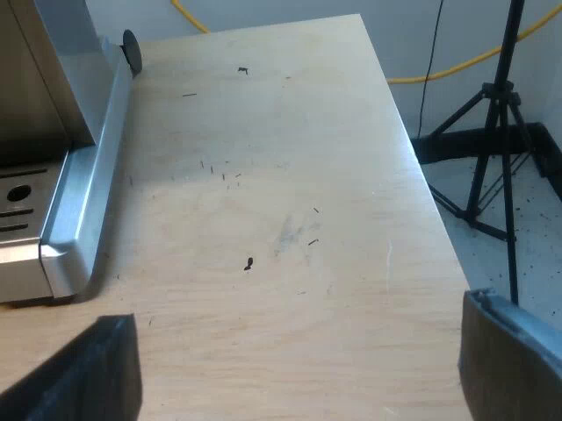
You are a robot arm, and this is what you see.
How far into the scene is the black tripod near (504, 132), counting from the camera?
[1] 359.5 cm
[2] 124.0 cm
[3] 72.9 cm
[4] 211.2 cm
2
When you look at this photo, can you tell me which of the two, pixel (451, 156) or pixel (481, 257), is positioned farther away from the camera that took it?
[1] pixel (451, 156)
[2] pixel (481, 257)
1
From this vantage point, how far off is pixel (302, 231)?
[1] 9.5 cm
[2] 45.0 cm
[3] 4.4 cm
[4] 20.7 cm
2
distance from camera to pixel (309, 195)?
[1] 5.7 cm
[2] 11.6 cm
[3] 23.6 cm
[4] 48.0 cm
4
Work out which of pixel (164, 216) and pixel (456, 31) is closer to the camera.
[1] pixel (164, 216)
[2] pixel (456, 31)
1
